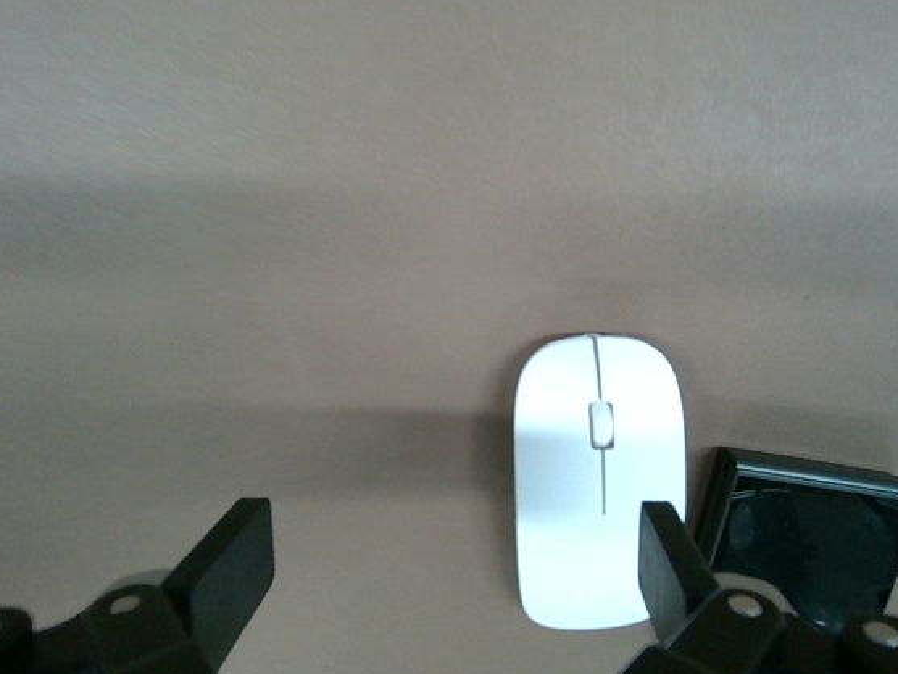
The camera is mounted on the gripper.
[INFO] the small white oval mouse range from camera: 0.20 m
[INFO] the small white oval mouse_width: 0.06 m
